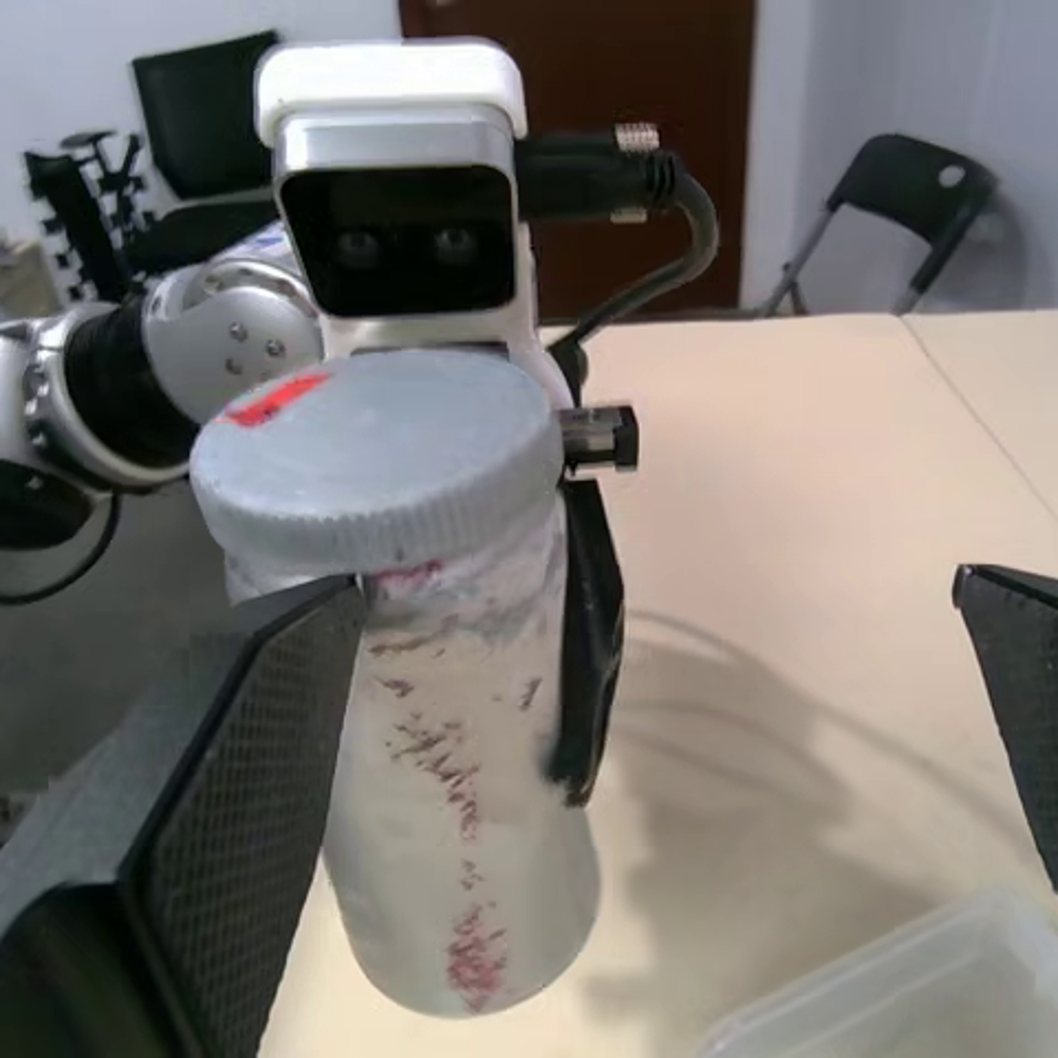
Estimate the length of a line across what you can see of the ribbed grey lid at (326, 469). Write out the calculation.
True size ≈ 4.7 cm
Opposite edges: (196, 493), (558, 429)
Size in pixels = √((558 - 196)² + (493 - 429)²) = 368 px
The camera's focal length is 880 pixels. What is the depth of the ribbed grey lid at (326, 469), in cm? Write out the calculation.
Depth = focal length · true size / size in pixels = 880 · 4.7 / 368 = 11.2 cm
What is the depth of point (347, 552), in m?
0.103
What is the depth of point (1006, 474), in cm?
49.6
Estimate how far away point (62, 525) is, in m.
0.304
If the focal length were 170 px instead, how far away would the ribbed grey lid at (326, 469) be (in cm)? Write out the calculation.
Depth = focal length · true size / size in pixels = 170 · 4.7 / 368 = 2.2 cm
